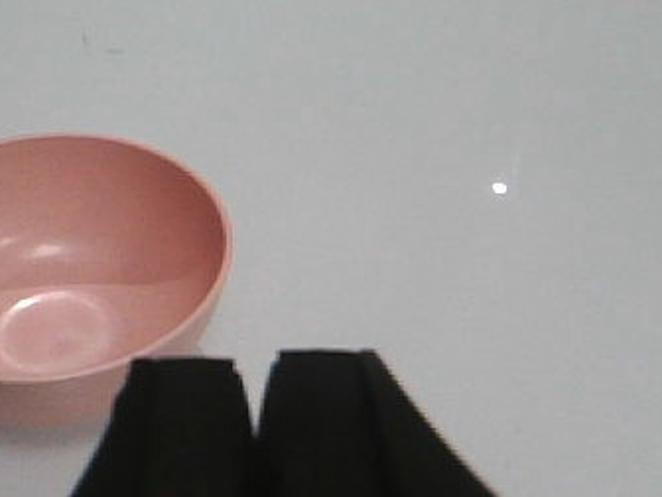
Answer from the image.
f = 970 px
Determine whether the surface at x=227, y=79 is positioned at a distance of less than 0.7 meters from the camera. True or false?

true

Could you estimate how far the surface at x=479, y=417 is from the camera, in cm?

Depth: 38.8 centimeters.

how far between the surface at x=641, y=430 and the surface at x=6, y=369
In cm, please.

Around 24.2 centimeters.

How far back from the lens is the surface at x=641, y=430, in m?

That's 0.394 meters.

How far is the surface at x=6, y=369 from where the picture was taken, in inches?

It's roughly 14.3 inches from the lens.

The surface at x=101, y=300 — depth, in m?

It's about 0.392 meters away.

